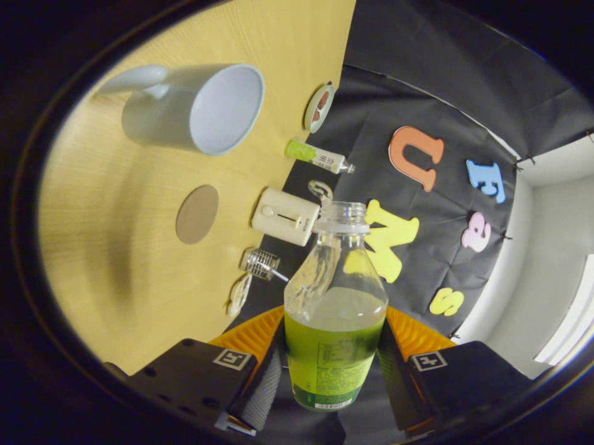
What's the distance to the surface at x=339, y=279 from the camera position, in meters?
=> 0.101 m
camera to the open bottle at x=335, y=309 distance pls
Measure in meters.
=> 0.093 m
Give me the range from the camera to the surface at x=400, y=238. Measure in meters.
=> 0.798 m
Q: distance between the open bottle at x=335, y=309 and the surface at x=339, y=279, in meters?
=> 0.019 m
Of the surface at x=416, y=213 and the surface at x=354, y=296, is the latter farther from the camera?
=> no
What's the distance to the surface at x=280, y=283 from the camera position, in meters?
=> 0.826 m
Report the depth value at the surface at x=421, y=97. Measure in meters.
=> 0.674 m
